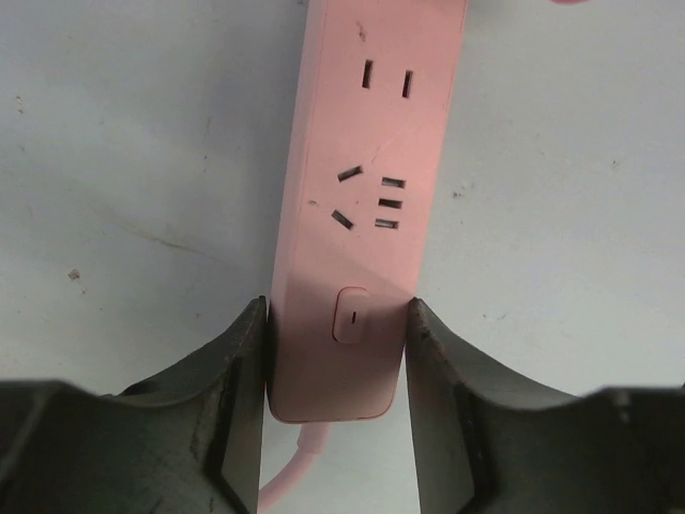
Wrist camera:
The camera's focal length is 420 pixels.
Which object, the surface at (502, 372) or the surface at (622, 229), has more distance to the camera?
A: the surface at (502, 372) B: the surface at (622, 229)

B

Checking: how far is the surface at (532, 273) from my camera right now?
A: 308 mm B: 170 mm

B

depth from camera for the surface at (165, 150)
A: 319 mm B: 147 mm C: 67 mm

B

